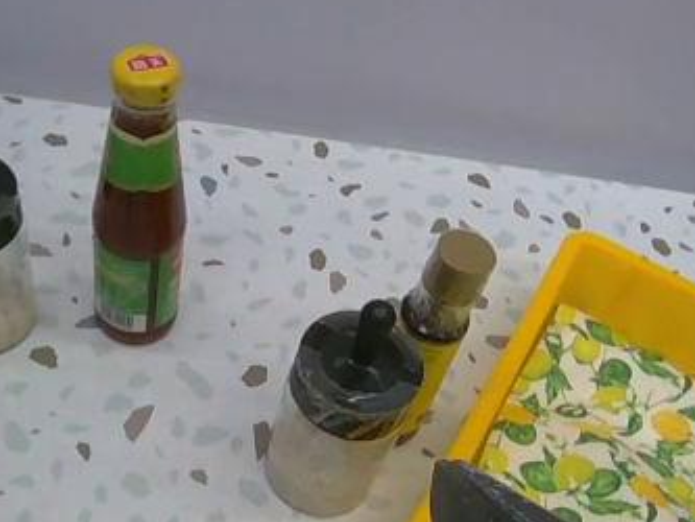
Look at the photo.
At what distance from the camera does the green sauce bottle near (x=138, y=205) appear? (in m) Just the number.
0.42
At what distance from the camera does the point at (x=508, y=203) appear? (in m) Just the number.
0.67
At what distance from the camera does the point at (x=597, y=401) appear? (in m) Just the number.
0.53
At what distance from the camera does the point at (x=675, y=134) appear? (in m) Just the number.
0.73
At what distance from the camera does the point at (x=128, y=249) appear? (in m) Just the number.
0.44
At what distance from the camera does the point at (x=197, y=174) appear? (in m) Just the number.
0.62
Under 1 meter from the camera, the point at (x=412, y=241)? (Y/N)
Y
So how far away from us is the point at (x=583, y=145) in this picture? (in m) Just the number.
0.74
